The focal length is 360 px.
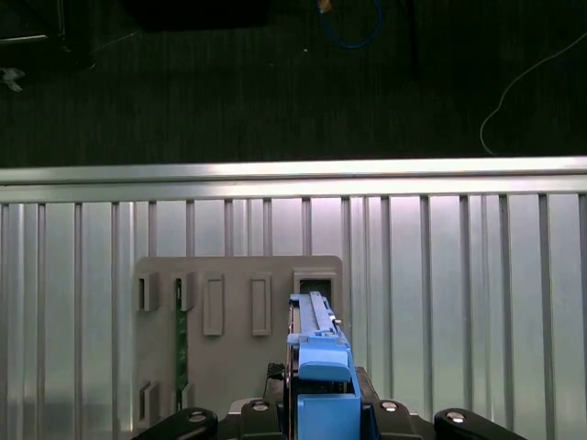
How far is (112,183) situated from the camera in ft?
1.229

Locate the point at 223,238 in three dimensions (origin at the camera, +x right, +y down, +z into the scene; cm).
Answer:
(-7.2, 1.5, 37.0)

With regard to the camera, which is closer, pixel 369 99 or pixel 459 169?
pixel 459 169

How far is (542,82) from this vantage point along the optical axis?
117.1cm

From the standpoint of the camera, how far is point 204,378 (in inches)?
14.14

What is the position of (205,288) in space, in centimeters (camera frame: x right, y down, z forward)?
(-8.6, 6.2, 35.3)

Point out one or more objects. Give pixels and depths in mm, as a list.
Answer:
- disk (318, 362): 114 mm
- green card (181, 339): 347 mm

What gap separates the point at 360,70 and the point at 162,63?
65.2 centimetres

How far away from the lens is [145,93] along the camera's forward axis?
1.189 m

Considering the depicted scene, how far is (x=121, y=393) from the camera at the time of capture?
36.8 cm

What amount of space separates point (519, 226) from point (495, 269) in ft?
0.160

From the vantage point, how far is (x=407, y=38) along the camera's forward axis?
46.48 inches

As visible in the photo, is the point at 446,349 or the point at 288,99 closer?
the point at 446,349

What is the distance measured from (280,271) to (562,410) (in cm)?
31.2

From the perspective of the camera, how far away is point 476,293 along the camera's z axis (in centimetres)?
36.2

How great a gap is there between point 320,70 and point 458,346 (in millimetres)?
1033

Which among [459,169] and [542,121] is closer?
[459,169]

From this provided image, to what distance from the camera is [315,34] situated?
1.185 metres
